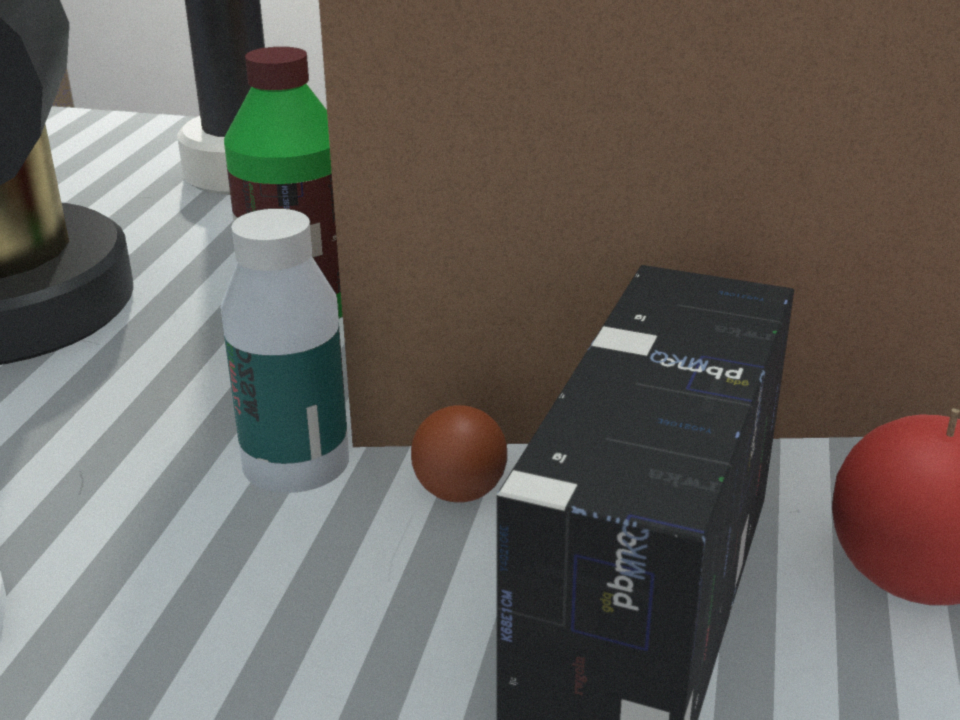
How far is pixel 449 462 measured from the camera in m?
0.463

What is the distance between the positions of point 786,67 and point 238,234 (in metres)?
0.216

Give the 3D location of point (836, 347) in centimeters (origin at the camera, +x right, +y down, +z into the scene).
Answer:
(15.3, -0.5, 50.2)

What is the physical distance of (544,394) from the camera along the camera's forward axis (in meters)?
0.511

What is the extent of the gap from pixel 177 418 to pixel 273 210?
129 mm

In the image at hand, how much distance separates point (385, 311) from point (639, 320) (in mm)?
121

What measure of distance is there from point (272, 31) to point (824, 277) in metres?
2.080

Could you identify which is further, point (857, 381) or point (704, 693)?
point (857, 381)

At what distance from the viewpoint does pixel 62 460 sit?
0.515 metres

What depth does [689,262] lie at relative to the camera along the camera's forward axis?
1.575ft

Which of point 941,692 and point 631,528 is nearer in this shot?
point 631,528

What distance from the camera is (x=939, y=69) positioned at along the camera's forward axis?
44.2 centimetres

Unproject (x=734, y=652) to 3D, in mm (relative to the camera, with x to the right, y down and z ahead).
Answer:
(89, 102, 411)

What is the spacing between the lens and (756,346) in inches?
15.64

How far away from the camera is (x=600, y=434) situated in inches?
13.86

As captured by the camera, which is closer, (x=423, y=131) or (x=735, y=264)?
(x=423, y=131)

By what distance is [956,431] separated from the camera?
0.413 metres

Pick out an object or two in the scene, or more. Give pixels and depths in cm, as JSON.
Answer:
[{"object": "ball", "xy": [459, 454], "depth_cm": 46.2}]
